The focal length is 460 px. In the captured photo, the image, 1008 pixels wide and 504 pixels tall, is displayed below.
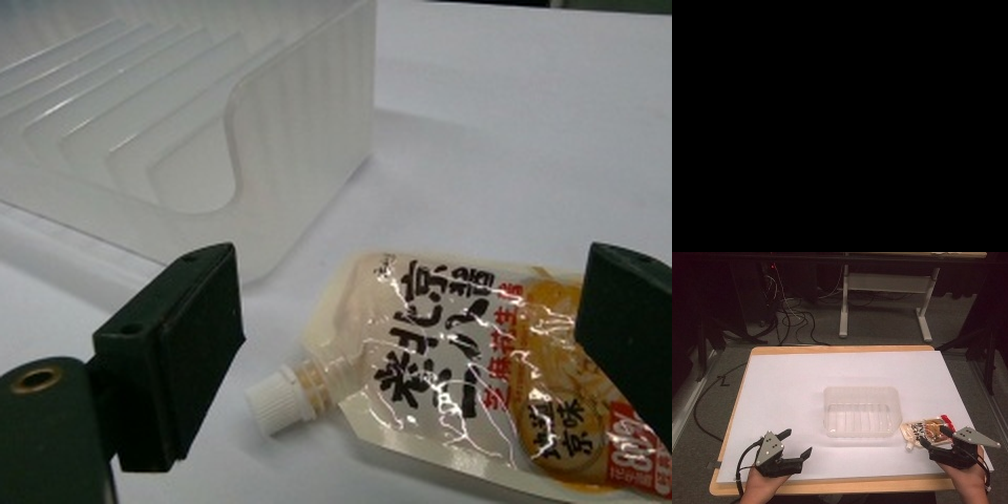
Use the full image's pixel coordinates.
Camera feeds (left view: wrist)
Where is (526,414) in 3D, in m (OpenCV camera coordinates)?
(0.061, 0.052, 0.141)

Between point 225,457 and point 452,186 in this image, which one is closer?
point 225,457

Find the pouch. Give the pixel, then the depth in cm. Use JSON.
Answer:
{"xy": [471, 369], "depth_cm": 15.5}

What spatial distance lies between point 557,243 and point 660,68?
0.652 feet

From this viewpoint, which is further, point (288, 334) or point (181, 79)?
point (181, 79)

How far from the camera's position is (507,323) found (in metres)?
0.159

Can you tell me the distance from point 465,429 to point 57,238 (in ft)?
0.750

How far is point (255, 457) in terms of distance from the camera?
0.158 meters

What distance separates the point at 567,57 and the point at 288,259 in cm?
26.7

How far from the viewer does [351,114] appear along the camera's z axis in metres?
0.223

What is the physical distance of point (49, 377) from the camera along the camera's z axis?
0.065 meters

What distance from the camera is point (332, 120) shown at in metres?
0.207

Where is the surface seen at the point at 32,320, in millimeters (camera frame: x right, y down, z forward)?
(-136, 31, 215)

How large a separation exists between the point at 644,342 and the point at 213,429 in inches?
5.61

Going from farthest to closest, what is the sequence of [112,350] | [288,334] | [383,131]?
[383,131], [288,334], [112,350]

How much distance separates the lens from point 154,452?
0.222 ft

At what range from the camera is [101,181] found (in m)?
0.195

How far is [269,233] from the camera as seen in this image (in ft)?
0.638
